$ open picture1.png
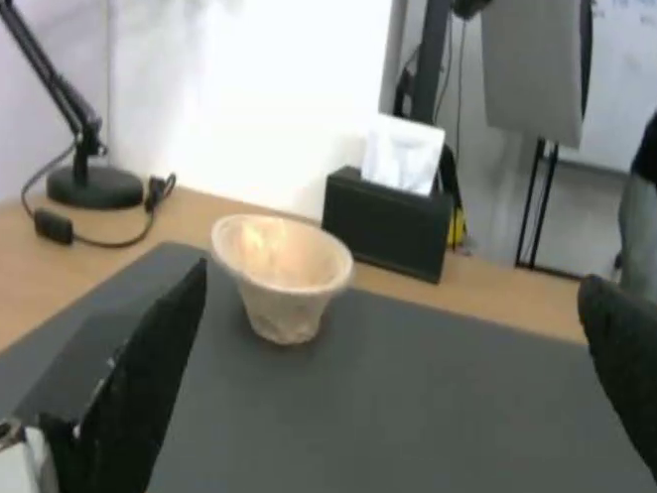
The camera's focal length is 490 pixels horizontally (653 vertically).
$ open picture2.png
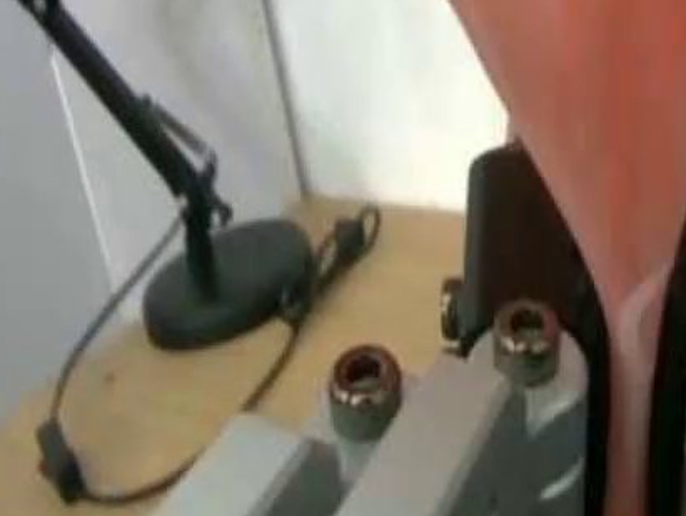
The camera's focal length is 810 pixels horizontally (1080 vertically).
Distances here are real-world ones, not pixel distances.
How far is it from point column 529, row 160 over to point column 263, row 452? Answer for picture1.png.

About 120.6 inches

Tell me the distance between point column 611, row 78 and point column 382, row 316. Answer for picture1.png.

About 102.4 inches

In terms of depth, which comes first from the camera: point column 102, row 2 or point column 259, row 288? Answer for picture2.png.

Point column 259, row 288

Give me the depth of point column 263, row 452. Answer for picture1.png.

About 14.8 inches

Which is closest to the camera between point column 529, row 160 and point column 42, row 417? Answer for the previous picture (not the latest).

Point column 42, row 417

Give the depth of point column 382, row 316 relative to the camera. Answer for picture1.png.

About 24.1 inches

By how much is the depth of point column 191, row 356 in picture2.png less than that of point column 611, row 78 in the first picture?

75.8 inches

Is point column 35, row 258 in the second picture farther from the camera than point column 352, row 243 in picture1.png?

Yes

